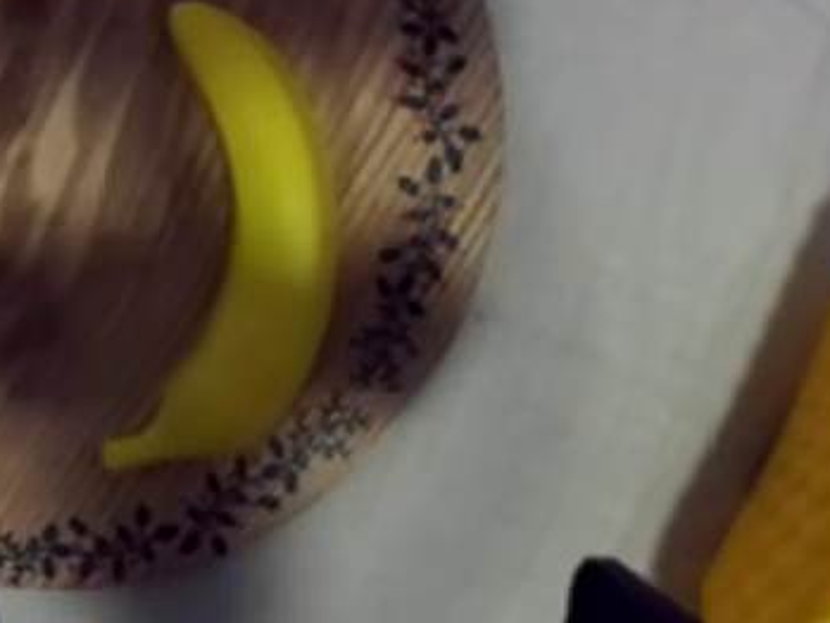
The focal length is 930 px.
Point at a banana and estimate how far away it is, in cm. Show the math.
Pixel: (234, 386)
Edges: (205, 457), (269, 44)
Size in the image = sqrt((269 - 205)^2 + (457 - 44)^2) = 418 px
Actual size ≈ 12.6 cm
Depth = focal length * actual size / size in the image = 930 * 12.6 / 418 = 28.0 cm
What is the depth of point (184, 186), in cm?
28.8
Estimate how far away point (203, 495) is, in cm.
30.1
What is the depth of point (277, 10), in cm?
27.6
